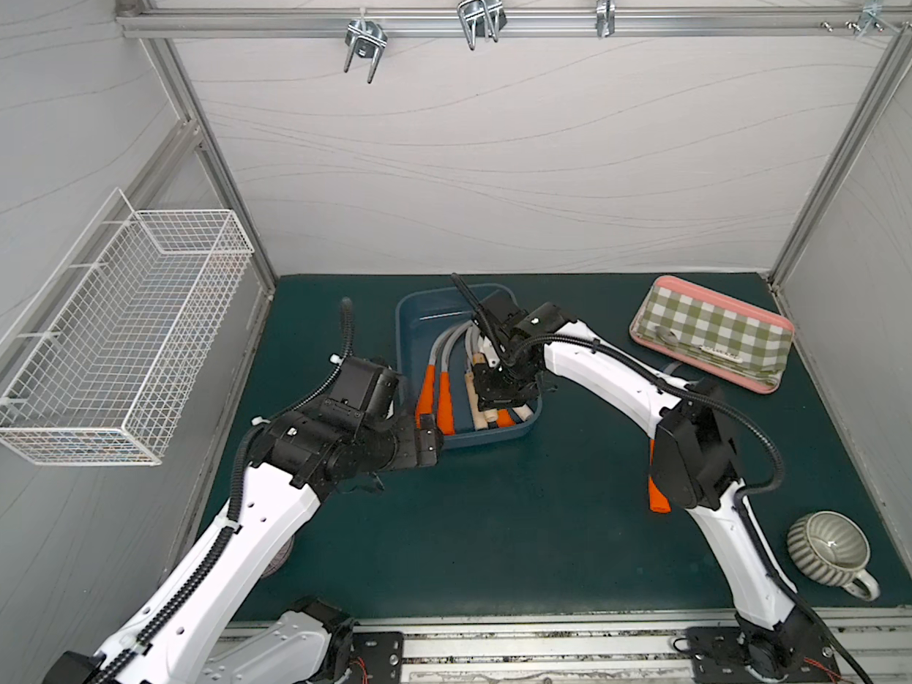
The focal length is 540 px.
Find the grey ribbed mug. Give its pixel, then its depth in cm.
(831, 546), 84.9 cm
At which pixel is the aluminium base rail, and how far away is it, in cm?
(718, 652), 74.9 cm
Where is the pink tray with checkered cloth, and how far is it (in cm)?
(716, 332), 113.5 cm
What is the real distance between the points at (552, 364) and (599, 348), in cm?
6.8
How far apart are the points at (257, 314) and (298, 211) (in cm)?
27.7
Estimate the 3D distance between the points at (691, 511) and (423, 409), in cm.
54.2
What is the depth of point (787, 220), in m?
1.161
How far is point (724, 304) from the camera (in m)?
1.189
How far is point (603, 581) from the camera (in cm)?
83.2
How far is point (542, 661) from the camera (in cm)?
76.5
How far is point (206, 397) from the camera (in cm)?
108.0
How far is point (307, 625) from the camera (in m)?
0.626
